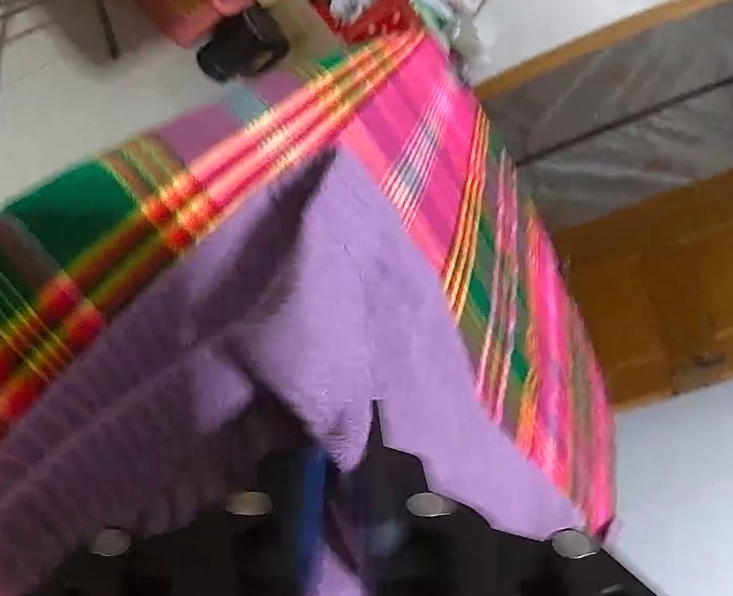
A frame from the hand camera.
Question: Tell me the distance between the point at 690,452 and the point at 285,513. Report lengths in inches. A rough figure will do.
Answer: Looks like 59 inches.

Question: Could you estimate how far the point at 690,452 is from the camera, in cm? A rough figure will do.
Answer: I'd say 110 centimetres.

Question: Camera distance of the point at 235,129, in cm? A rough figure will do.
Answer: Close to 18 centimetres.

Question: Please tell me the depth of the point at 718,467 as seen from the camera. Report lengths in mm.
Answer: Maybe 1005 millimetres.

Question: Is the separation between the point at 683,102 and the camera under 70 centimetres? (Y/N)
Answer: N

